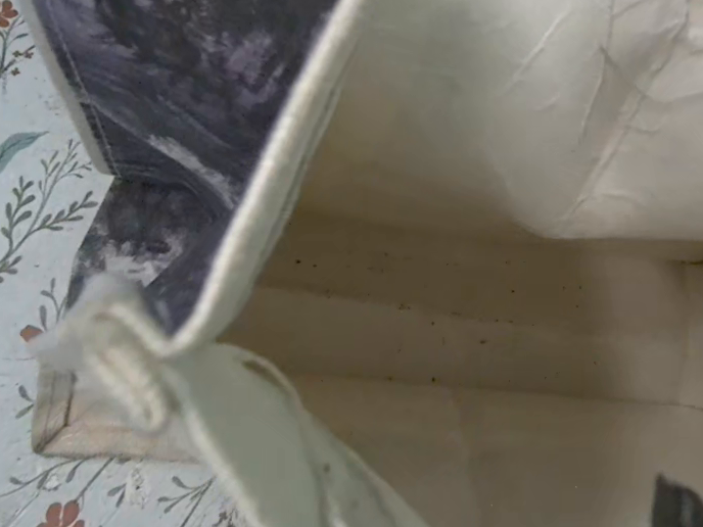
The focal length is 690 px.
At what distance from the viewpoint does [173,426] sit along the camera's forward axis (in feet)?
0.274

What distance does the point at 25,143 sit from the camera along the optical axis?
38.6cm

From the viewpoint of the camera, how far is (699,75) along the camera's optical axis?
0.158 metres

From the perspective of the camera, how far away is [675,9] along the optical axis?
14.1cm

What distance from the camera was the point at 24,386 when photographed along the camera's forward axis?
0.358 m

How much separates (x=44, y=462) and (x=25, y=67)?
0.186 metres

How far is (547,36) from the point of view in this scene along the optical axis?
0.495 ft

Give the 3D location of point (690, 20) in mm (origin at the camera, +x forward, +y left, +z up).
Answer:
(143, -79, 52)

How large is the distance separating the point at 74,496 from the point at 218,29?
0.267 m

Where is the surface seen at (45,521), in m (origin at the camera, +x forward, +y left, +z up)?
(0.346, 0.122, -0.096)

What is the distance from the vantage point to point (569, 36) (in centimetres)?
15.0

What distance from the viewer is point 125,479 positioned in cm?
35.4

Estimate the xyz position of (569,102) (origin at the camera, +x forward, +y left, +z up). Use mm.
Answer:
(172, -58, 40)

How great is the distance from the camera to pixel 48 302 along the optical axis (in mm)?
368

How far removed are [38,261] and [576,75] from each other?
29.4 cm
